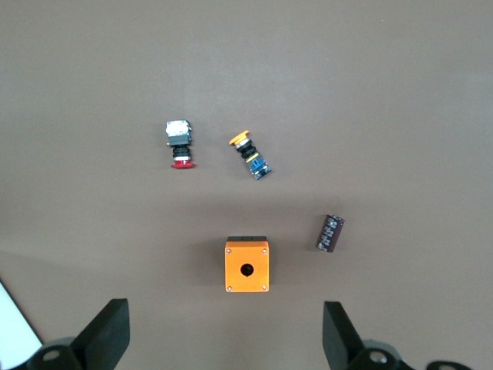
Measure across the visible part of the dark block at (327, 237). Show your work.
Real size ~ 6.6 cm
Edges: (323, 251), (336, 215)
Apparent size = sqrt((336 - 323)**2 + (251 - 215)**2) = 38 px
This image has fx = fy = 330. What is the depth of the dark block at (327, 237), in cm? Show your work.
Distance from the camera = focal length * real size / apparent size = 330 * 6.6 / 38 = 57.3 cm
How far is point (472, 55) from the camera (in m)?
0.555
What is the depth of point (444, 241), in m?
0.606
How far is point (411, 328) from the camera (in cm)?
63.3
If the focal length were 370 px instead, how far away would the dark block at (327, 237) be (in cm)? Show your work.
Distance from the camera = focal length * real size / apparent size = 370 * 6.6 / 38 = 64.3 cm
